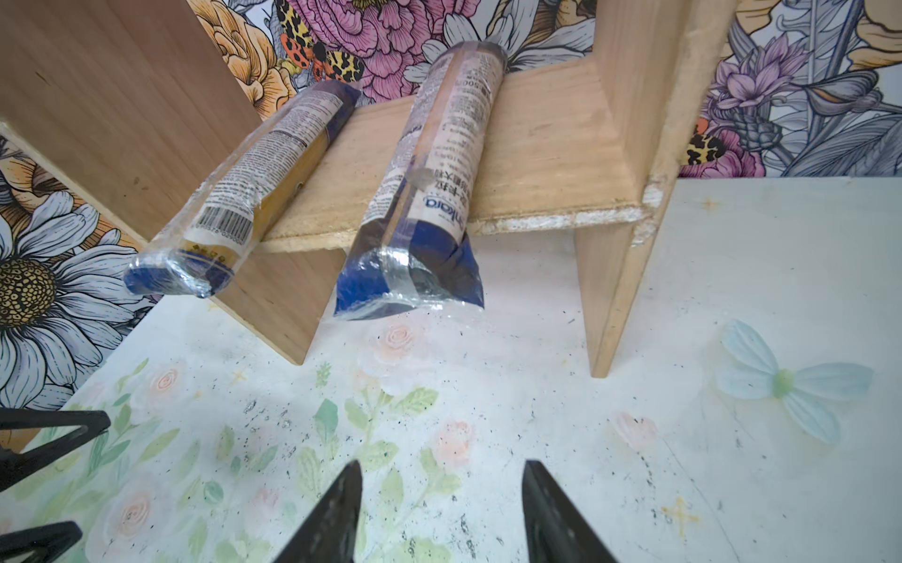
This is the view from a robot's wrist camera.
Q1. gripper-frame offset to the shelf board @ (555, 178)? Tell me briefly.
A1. Move the gripper 7.5 centimetres to the right, 6.1 centimetres up and 14.8 centimetres forward.

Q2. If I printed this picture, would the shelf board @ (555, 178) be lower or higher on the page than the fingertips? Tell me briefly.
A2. The shelf board @ (555, 178) is higher in the picture.

